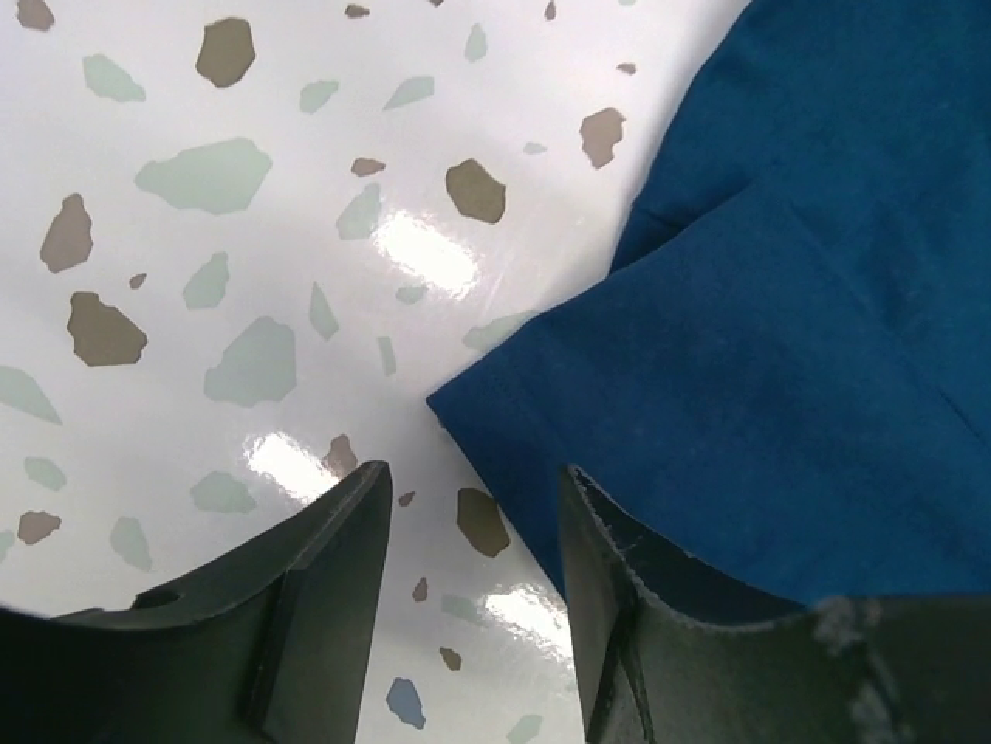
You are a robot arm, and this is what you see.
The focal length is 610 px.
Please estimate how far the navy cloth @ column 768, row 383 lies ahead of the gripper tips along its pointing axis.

1.2 in forward.

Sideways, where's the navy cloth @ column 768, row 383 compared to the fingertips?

3.2 in right to line up with the navy cloth @ column 768, row 383.

